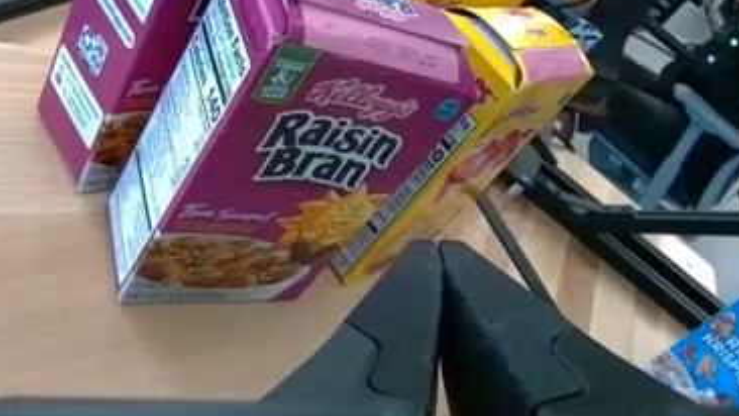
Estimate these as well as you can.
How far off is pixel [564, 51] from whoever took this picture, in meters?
0.247 meters.
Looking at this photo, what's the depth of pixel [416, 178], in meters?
0.242 meters.
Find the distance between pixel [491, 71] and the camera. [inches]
8.7 inches.
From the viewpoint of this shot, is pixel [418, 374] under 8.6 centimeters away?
Yes.
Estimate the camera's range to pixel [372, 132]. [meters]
0.198 meters.
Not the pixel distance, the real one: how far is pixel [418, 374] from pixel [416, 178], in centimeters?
18.1 centimeters.
